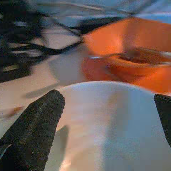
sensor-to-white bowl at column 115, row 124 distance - 153 mm.
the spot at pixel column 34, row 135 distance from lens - 66 mm.
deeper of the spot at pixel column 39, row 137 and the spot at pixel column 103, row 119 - The spot at pixel column 103, row 119.
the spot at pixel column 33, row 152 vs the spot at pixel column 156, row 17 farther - The spot at pixel column 156, row 17.
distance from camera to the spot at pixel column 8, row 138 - 60 mm.
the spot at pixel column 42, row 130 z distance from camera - 73 mm.
